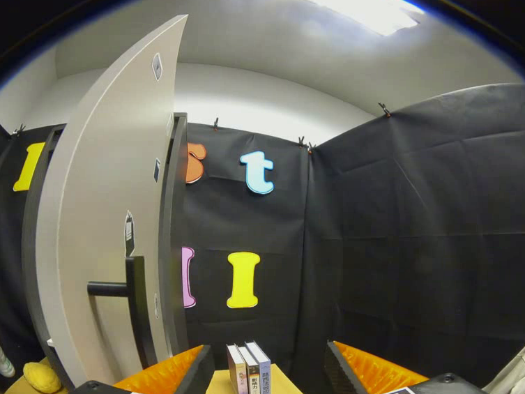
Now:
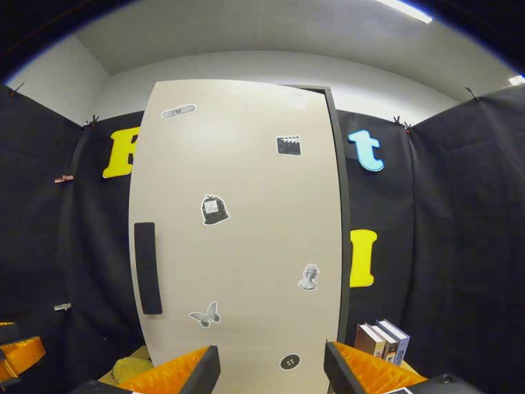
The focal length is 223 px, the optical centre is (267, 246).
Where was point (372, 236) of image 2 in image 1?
[255, 258]
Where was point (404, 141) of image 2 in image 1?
[303, 163]
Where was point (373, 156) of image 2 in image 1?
[263, 178]
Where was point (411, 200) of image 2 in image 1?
[301, 222]
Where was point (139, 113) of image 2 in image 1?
[61, 125]
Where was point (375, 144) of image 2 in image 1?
[268, 165]
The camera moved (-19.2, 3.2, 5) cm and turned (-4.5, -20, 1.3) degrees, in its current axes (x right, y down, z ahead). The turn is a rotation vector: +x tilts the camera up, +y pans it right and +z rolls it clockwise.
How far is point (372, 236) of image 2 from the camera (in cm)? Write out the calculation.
In image 1: (255, 258)
Lens distortion: too large to triangulate
Depth by eye ~ 98.1 cm
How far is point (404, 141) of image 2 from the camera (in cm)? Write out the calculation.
In image 1: (303, 163)
Lens distortion: too large to triangulate
Depth by eye ~ 96.8 cm
